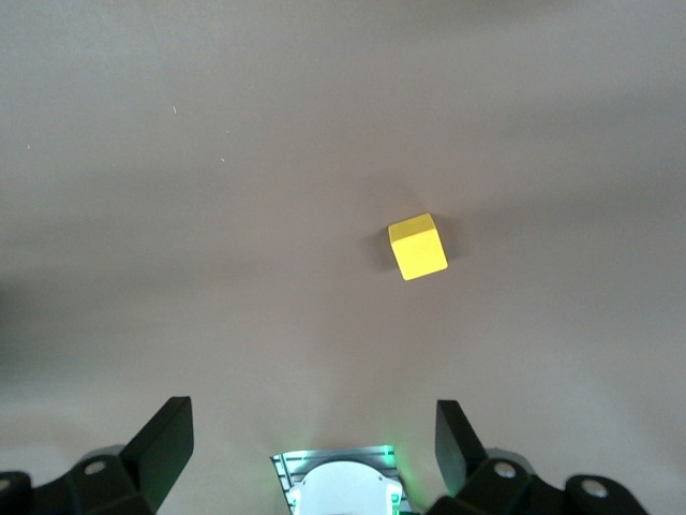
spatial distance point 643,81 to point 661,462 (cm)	58.1
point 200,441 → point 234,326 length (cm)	23.6
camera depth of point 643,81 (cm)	40.0
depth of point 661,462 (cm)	64.0
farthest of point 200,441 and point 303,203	point 200,441
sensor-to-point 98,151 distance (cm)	44.5
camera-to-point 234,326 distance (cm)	54.5
